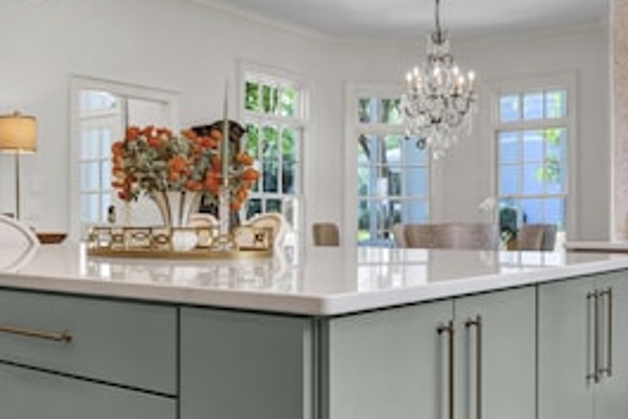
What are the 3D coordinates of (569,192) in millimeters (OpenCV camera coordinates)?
(2576, -164, 7121)

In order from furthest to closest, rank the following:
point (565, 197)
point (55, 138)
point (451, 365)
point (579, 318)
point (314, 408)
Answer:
1. point (565, 197)
2. point (55, 138)
3. point (579, 318)
4. point (451, 365)
5. point (314, 408)

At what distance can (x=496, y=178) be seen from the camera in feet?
25.2

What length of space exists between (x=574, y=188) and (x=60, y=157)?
4628mm

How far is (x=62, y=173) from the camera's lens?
564cm

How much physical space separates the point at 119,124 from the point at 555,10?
401 cm

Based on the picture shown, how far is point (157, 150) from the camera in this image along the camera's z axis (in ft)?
6.94

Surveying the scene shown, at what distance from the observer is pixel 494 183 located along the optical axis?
25.2ft

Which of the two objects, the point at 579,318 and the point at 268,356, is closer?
the point at 268,356

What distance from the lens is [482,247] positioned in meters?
3.73

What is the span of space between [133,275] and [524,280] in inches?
29.5

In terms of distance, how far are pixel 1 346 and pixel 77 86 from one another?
4473mm

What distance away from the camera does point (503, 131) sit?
25.2 ft

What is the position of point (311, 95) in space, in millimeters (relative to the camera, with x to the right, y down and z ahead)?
(14, -1176, 7777)

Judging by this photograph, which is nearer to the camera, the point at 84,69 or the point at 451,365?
the point at 451,365

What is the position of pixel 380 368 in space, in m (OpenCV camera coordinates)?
(0.11, 0.25, 1.14)

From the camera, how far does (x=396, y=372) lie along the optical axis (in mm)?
1175

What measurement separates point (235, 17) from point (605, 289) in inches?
221

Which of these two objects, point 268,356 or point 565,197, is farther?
point 565,197

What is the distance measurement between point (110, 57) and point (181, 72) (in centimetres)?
69

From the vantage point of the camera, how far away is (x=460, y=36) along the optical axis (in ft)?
25.6

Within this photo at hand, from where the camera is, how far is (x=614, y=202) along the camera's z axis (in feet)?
12.9

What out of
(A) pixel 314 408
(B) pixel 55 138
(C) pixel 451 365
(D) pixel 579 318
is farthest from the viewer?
(B) pixel 55 138
